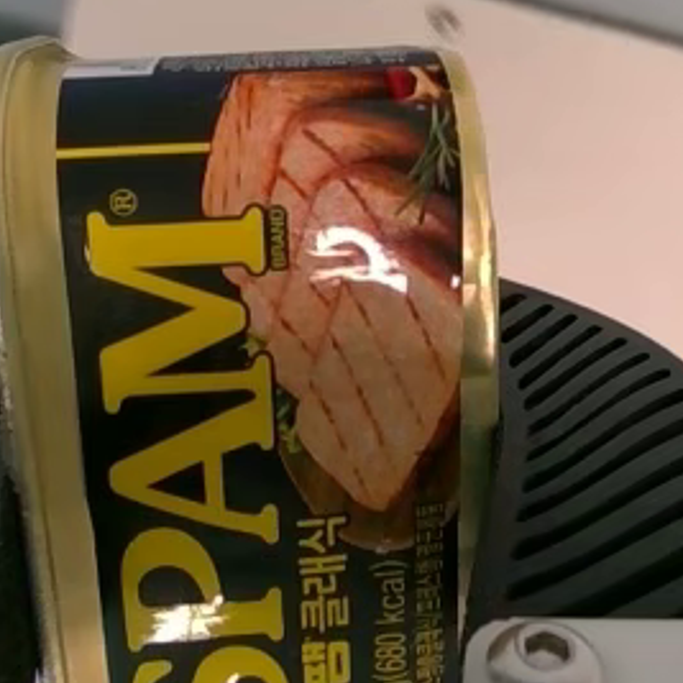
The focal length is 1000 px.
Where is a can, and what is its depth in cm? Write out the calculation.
Location: (244, 257)
Opposite edges: (11, 459), (496, 401)
Apparent size = sqrt((496 - 11)^2 + (459 - 401)^2) = 488 px
Physical size ≈ 4.7 cm
Depth = focal length * physical size / apparent size = 1000 * 4.7 / 488 = 9.6 cm
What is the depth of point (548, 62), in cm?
48.3
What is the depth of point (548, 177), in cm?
46.7
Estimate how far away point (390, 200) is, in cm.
9.6
